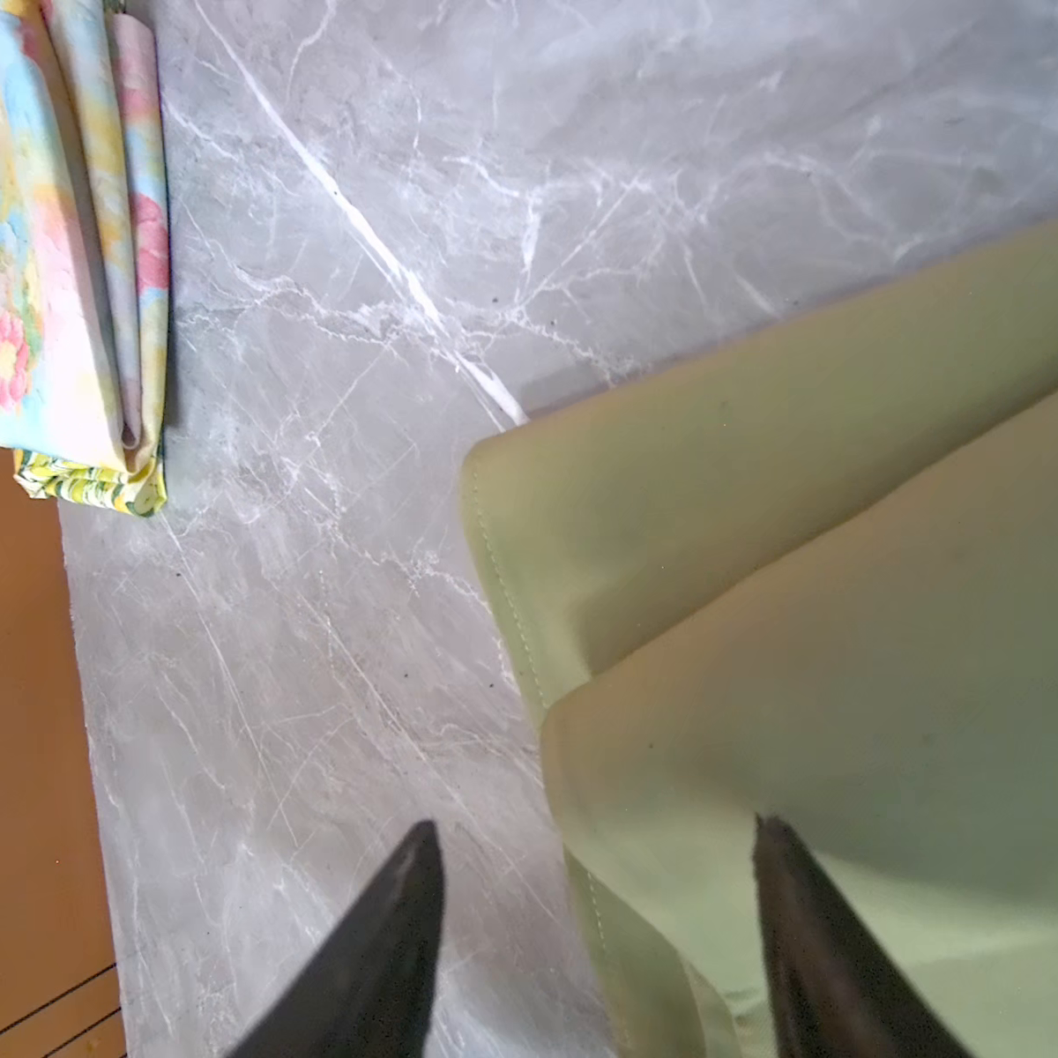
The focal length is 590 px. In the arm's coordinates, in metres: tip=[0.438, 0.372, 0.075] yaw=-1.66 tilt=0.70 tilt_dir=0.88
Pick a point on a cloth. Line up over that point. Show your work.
Cloth: at (16, 163)
Spot straight below the gripper: (742, 723)
Gap right in the picture ≈ -0.313 m
Gap up in the picture ≈ 0.176 m
Picture right, in the arm's axes = (cos(yaw), sin(yaw)) = (cos(-1.66), sin(-1.66)) = (-0.089, -0.996)
Picture up, in the arm's axes = (-sin(yaw), cos(yaw)) = (0.996, -0.089)
Move = gap right * picture right + gap up * picture up = -0.313 * (-0.089, -0.996) + 0.176 * (0.996, -0.089) = (0.203, 0.296) m
New position = tip + move = (0.438, 0.372) + (0.203, 0.296) = (0.641, 0.668) m
Length of the move = sqrt(0.203^2 + 0.296^2) = 0.359 m
Lined up already (within 0.02 m)? 0.359 >= 0.02, so no
